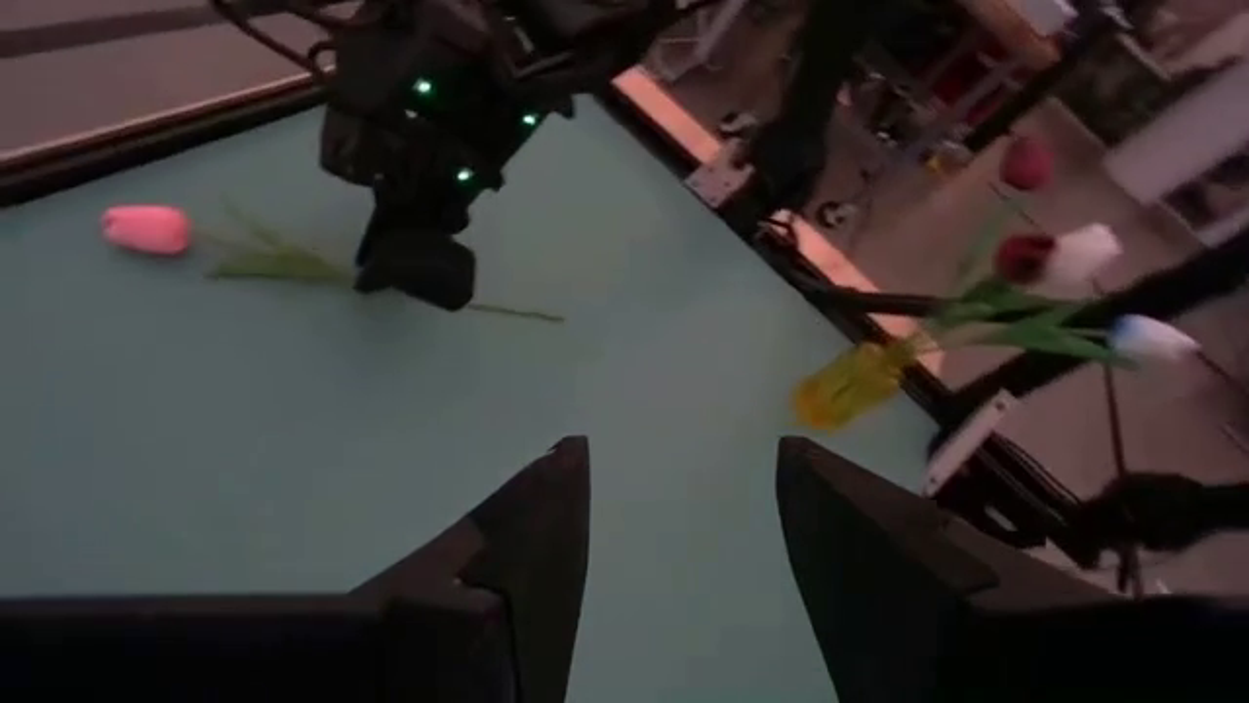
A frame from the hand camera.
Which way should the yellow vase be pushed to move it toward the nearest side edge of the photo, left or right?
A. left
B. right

B.

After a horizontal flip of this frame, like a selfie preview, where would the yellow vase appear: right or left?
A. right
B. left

B.

